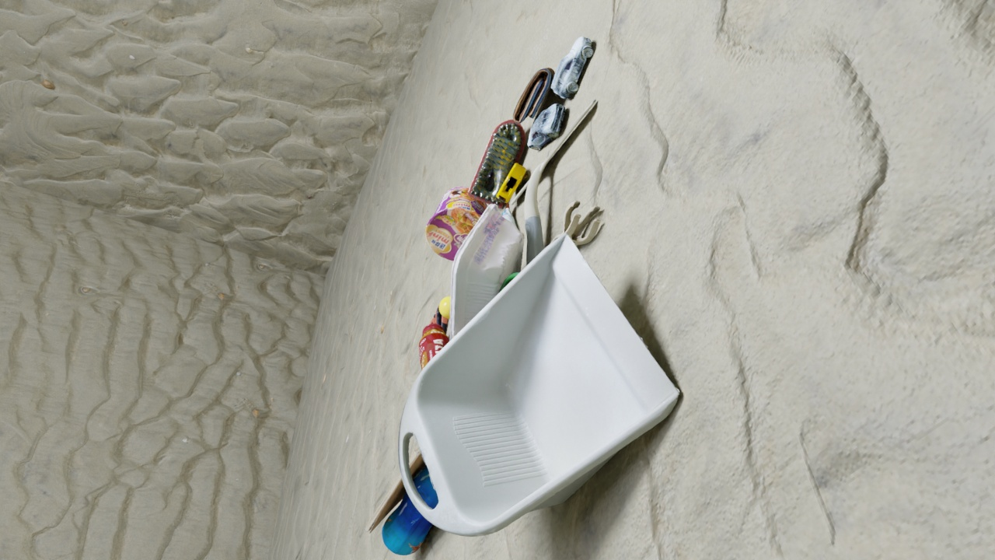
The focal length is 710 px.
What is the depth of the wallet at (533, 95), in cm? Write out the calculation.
Opposite edges: (546, 67), (521, 122)
True size: about 9.3 cm
Apparent size = sqrt((546 - 521)^2 + (122 - 67)^2) = 60 px
Depth = focal length * true size / apparent size = 710 * 9.3 / 60 = 110.1 cm
